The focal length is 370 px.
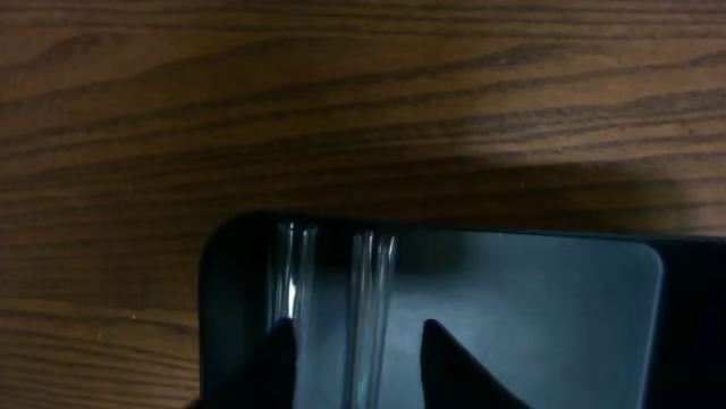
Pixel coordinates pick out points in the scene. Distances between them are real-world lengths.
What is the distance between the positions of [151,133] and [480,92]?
0.467 ft

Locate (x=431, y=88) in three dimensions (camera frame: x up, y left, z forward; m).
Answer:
(0.049, -0.031, 0.152)

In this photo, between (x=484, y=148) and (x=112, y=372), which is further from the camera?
(x=112, y=372)

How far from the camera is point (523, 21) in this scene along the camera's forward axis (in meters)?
0.147

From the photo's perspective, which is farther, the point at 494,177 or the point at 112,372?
the point at 112,372

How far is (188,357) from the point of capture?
170 mm

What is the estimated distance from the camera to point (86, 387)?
0.175 m

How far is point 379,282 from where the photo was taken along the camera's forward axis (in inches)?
6.23

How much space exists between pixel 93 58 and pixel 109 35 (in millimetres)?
12

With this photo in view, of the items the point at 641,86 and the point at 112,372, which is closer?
the point at 641,86

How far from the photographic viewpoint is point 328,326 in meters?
0.162

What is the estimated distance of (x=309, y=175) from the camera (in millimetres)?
158

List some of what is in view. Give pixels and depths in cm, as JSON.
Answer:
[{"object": "tray floor", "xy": [568, 330], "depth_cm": 15.7}]

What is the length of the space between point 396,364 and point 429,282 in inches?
1.59

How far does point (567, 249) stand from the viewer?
15.3cm

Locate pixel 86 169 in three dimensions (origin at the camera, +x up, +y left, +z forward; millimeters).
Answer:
(16, 122, 164)

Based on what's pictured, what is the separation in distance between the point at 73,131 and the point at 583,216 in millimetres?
226

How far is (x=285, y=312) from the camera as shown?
0.528 feet
